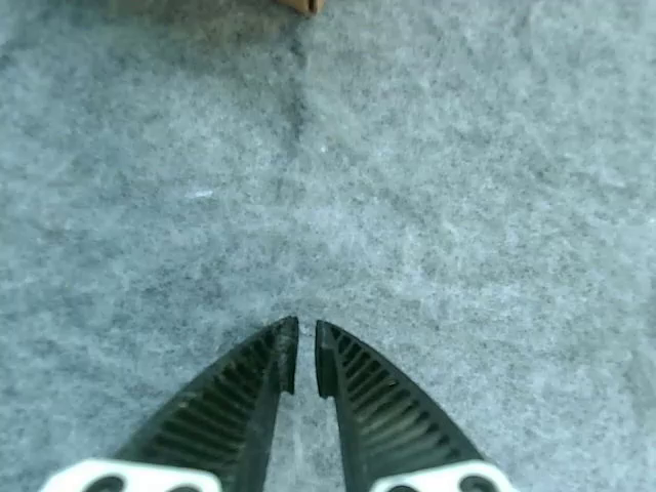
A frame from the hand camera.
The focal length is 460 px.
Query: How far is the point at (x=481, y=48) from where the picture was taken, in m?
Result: About 0.149 m.
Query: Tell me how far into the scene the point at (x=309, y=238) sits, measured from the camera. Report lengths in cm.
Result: About 13.5 cm.
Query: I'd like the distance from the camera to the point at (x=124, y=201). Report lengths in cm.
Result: About 13.2 cm.
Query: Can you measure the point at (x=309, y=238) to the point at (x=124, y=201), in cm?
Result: About 5.3 cm.
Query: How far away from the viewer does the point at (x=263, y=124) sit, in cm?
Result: About 13.9 cm.
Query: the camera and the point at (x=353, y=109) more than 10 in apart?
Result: No.
